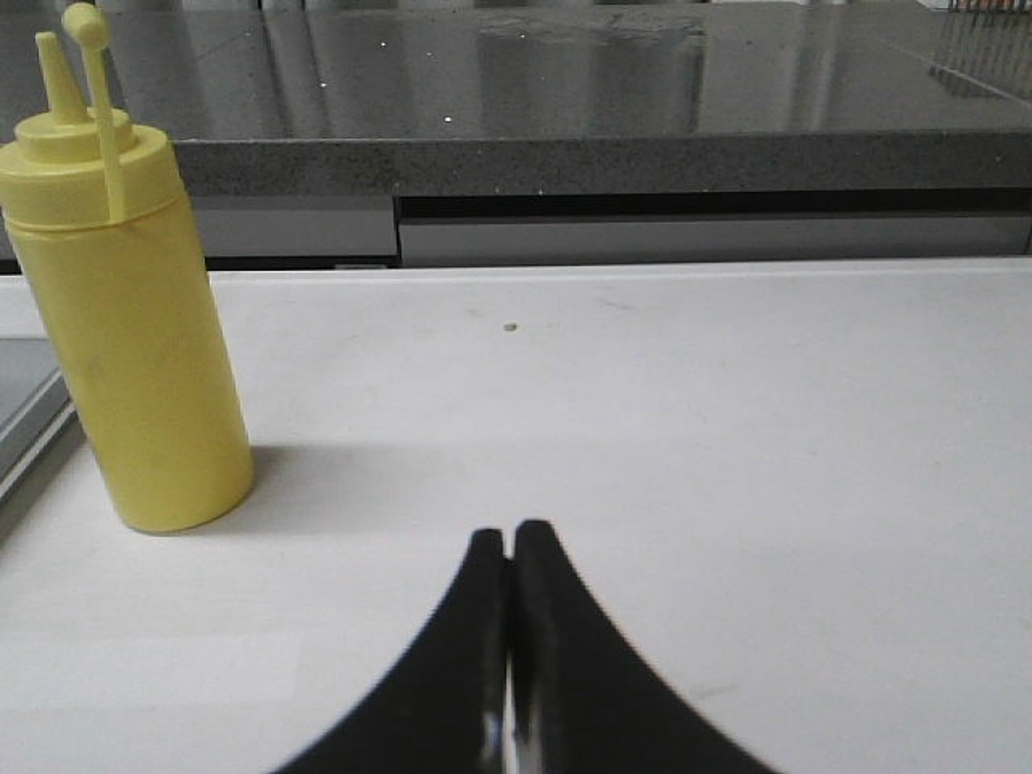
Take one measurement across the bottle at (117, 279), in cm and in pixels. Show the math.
Real span ≈ 19.7 cm
Edge pixels: (40, 35), (195, 525)
Span in the image = √((195 − 40)² + (525 − 35)²) = 514 px
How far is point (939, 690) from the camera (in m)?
0.28
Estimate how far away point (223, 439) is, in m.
0.34
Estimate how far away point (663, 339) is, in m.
0.49
